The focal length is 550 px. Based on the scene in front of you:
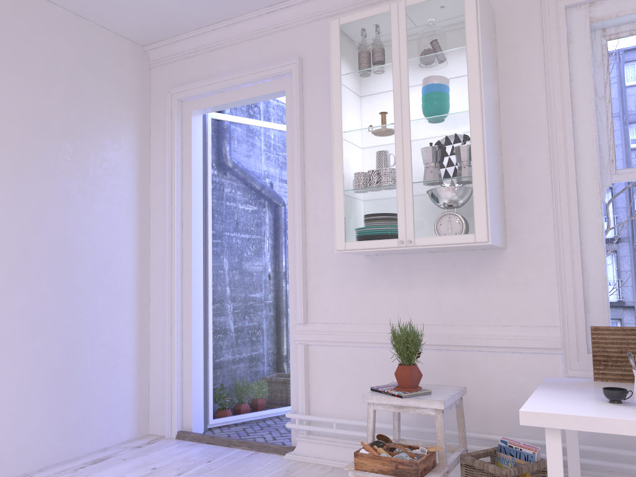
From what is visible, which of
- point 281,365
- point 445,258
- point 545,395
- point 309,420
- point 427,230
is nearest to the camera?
point 545,395

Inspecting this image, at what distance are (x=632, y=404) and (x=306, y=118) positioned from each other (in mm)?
2437

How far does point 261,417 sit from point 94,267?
1.75 m

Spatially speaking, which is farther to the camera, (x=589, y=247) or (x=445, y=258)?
(x=445, y=258)

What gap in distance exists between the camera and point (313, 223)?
3.50m

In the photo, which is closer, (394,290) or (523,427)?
(523,427)

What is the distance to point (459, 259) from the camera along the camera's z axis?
119 inches

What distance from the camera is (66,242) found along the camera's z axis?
3561mm

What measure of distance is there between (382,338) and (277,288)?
1545mm

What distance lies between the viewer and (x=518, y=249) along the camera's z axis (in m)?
2.89

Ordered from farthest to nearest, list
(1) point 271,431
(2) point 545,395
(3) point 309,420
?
(1) point 271,431 > (3) point 309,420 > (2) point 545,395

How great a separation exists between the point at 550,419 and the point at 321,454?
1.82m

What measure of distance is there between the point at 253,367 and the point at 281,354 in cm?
27

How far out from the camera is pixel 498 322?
291 cm

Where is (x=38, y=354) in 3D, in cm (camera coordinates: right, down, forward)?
(-170, 70, 334)

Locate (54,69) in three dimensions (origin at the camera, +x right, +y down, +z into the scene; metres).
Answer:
(-1.70, -1.09, 3.56)

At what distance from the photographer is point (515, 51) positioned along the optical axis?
2.96 meters

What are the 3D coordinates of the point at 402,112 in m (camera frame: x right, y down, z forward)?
(0.43, -0.65, 2.83)

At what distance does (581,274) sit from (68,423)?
3.14 m

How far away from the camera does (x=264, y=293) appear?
448 cm

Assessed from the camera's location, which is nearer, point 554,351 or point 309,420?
point 554,351

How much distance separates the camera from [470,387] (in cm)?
296

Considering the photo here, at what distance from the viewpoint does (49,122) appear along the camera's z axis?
3.50 m
